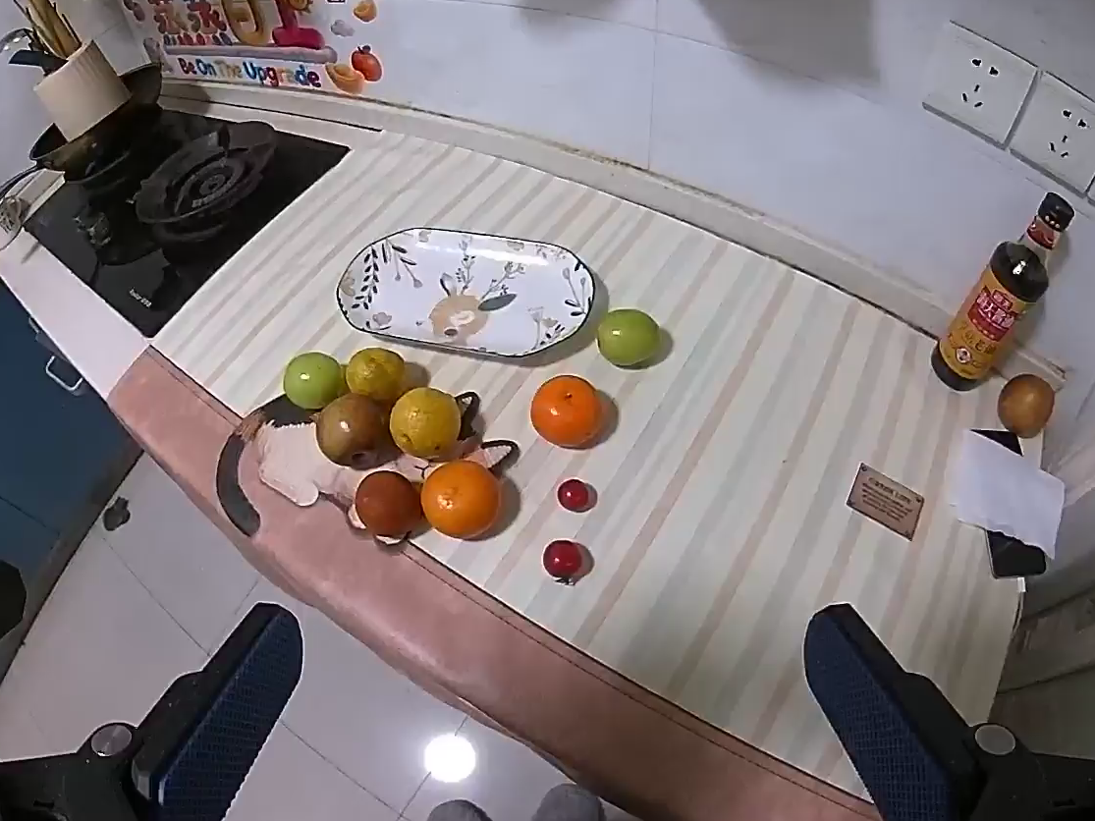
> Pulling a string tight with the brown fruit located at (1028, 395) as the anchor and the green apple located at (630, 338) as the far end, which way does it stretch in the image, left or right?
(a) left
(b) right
a
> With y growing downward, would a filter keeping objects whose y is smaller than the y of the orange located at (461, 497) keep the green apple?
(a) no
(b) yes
b
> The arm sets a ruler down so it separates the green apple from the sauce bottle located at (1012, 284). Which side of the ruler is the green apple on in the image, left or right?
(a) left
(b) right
a
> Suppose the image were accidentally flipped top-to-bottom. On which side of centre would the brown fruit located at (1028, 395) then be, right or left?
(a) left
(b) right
b
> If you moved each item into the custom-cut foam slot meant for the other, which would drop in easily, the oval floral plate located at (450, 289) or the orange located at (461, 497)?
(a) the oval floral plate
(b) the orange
b
